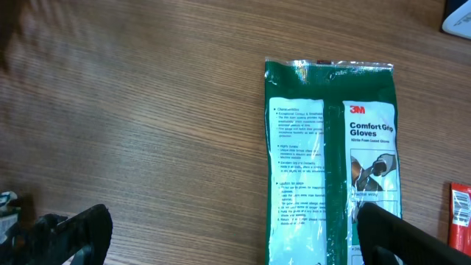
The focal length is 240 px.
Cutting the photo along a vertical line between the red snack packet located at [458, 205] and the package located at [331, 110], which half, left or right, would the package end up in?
left
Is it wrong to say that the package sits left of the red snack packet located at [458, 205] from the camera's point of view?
no
